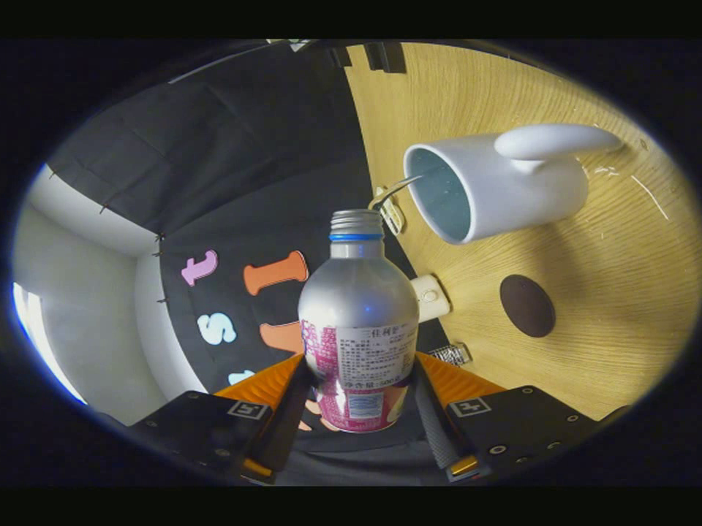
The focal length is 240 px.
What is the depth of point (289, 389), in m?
0.097
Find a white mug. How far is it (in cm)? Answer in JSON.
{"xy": [500, 185], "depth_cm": 7.5}
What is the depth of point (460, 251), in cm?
28.5
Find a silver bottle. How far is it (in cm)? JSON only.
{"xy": [357, 309], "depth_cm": 9.9}
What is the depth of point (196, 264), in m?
1.006
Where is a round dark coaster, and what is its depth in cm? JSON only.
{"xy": [526, 302], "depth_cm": 17.5}
